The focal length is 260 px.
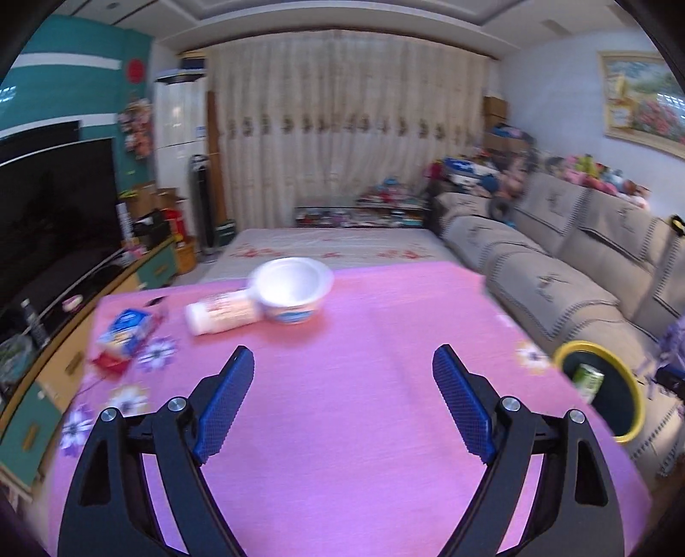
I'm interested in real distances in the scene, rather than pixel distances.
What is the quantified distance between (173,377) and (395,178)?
2.819 metres

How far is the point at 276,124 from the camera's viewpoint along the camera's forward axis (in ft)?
7.525

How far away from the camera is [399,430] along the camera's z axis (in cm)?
20.2

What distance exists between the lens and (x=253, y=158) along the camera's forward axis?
7.993 ft

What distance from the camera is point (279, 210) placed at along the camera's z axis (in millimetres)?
2731

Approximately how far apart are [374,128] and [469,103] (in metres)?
1.160

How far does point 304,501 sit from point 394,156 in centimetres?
286.4

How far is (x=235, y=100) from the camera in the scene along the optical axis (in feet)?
6.901

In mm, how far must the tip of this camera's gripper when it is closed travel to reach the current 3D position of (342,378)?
143

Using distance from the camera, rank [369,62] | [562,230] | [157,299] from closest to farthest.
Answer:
1. [157,299]
2. [562,230]
3. [369,62]

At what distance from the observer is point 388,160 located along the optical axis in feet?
8.343

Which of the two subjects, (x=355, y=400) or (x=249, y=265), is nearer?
(x=355, y=400)

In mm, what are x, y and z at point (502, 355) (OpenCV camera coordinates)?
(203, 91, 275)

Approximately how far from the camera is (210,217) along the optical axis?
7.142 ft

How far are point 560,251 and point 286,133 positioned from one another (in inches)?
104.45

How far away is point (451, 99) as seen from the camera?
7.018 ft

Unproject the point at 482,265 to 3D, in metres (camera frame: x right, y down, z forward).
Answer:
(0.877, -0.104, 1.450)

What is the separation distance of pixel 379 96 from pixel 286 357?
9.145ft

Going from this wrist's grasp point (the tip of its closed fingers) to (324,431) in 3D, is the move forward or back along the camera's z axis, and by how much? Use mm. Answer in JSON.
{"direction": "forward", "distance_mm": 72}

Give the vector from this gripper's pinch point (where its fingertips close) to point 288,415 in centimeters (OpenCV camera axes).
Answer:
(-4.7, 8.7, 8.5)

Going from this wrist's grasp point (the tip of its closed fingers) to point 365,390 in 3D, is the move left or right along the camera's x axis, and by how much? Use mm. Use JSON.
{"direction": "right", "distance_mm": 26}

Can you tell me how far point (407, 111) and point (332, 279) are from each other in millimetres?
2661

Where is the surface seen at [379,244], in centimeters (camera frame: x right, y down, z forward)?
(30.9, -30.0, 205.9)

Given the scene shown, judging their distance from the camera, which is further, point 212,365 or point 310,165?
point 310,165

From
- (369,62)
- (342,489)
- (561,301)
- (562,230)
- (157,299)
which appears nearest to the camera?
(342,489)

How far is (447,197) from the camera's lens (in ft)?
6.596
